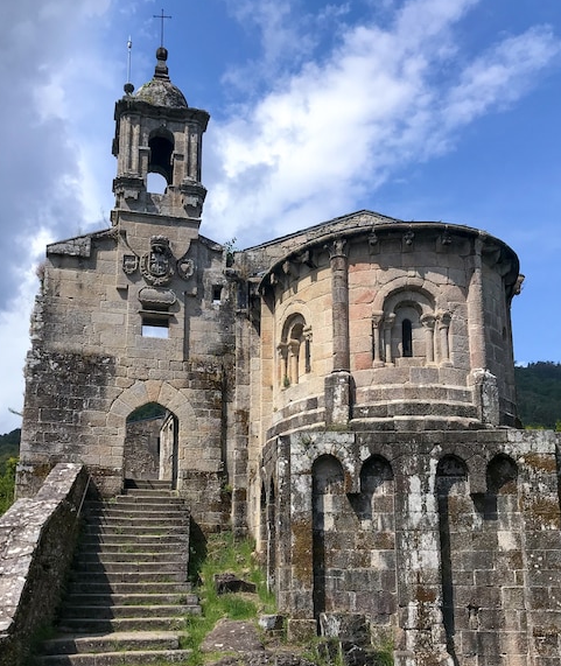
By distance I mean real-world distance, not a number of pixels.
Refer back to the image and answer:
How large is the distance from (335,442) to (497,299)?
4.49 meters

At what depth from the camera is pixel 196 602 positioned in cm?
1376

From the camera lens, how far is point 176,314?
19.0 meters

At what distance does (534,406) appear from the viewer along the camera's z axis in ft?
170

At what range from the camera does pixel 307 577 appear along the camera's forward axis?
12322mm

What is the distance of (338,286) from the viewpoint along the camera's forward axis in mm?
14436

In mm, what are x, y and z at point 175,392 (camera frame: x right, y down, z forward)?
(-2415, 1369, 18538)

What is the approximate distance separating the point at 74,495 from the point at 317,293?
6.04 m

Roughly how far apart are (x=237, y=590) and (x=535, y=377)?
55489 millimetres

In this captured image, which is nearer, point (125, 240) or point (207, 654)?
point (207, 654)

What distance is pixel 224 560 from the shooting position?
16.7 metres

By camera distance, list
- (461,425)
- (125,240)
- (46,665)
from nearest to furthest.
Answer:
(46,665) < (461,425) < (125,240)

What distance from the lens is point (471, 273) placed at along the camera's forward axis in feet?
47.3

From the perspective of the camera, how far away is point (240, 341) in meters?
18.6

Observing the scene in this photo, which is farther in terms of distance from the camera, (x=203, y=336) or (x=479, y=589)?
(x=203, y=336)

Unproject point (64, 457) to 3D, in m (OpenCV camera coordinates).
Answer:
(-4.68, 2.71, 17.48)

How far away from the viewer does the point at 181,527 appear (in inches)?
633

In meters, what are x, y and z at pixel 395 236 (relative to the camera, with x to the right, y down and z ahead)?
(2.06, -1.72, 14.36)

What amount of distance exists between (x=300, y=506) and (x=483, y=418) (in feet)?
11.4

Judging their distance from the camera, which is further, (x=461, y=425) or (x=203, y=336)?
(x=203, y=336)

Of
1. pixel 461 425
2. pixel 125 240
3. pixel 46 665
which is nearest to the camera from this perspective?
pixel 46 665

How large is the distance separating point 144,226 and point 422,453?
967 cm

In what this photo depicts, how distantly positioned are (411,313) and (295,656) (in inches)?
243
